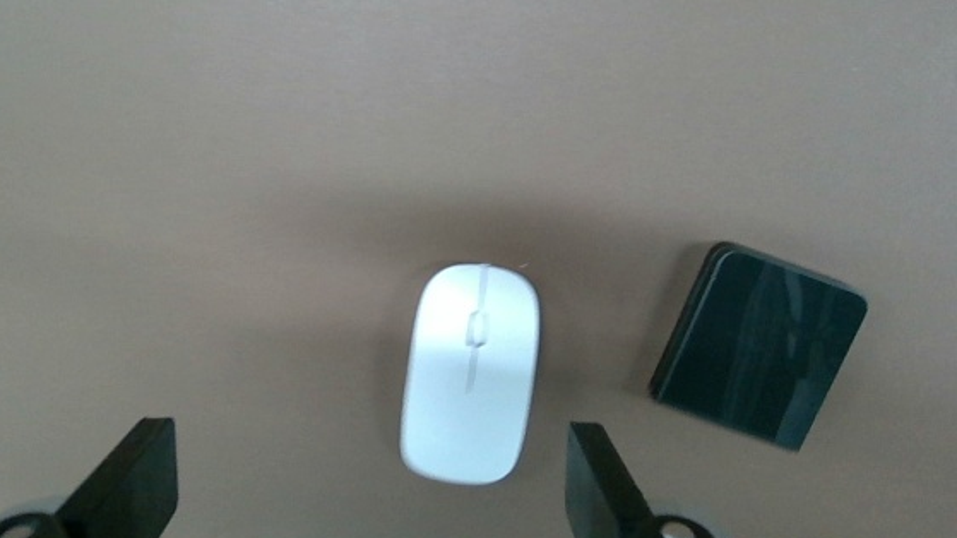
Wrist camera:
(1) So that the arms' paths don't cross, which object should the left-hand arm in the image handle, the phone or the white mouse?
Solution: The white mouse.
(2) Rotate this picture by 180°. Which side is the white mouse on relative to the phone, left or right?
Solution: Right.
